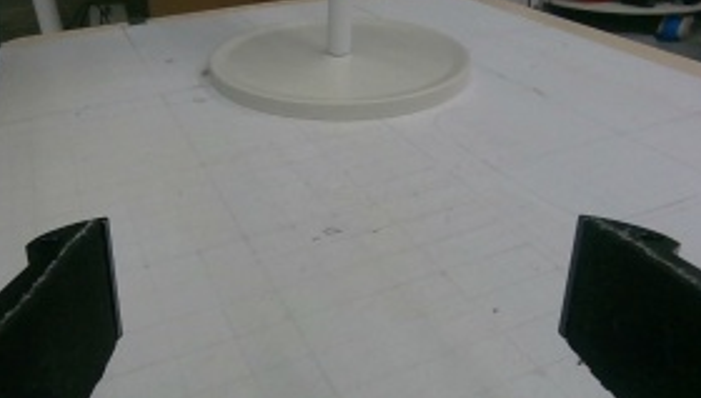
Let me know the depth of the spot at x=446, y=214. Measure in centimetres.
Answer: 28.3 centimeters.
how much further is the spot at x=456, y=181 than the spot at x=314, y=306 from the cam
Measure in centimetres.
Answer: 8.9 centimeters.
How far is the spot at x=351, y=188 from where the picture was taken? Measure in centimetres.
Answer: 30.0 centimeters.
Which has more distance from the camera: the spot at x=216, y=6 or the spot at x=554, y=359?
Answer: The spot at x=216, y=6.
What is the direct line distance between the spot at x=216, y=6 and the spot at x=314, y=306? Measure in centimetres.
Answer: 176.6 centimeters.
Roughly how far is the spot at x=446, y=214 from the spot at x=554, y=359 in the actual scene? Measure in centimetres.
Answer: 9.6 centimeters.
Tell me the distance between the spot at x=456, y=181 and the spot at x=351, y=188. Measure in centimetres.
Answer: 5.9 centimeters.
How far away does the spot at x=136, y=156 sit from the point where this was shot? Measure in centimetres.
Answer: 32.5 centimeters.
